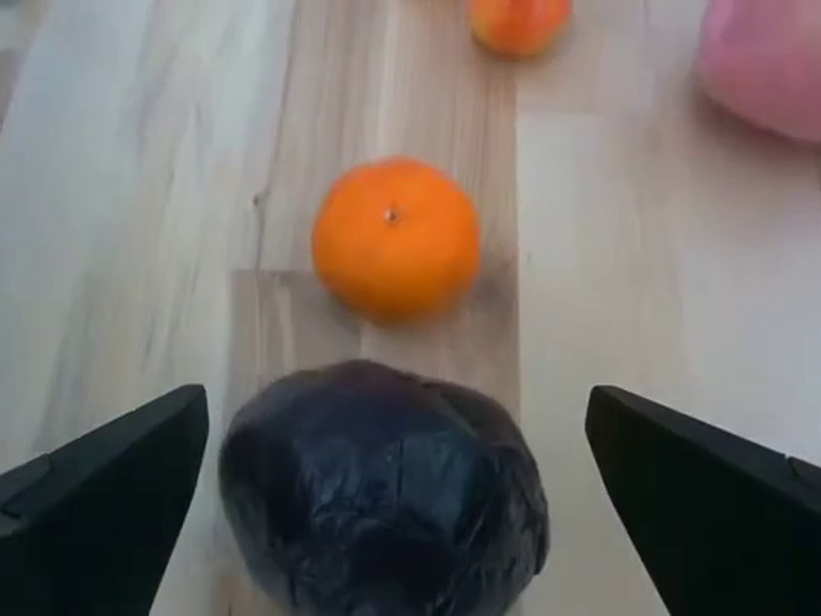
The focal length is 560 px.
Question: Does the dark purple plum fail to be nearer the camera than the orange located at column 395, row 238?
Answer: no

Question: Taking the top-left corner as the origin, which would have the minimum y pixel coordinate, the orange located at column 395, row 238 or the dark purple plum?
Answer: the orange

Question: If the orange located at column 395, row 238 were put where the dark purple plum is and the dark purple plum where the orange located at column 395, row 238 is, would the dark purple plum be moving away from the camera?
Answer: yes

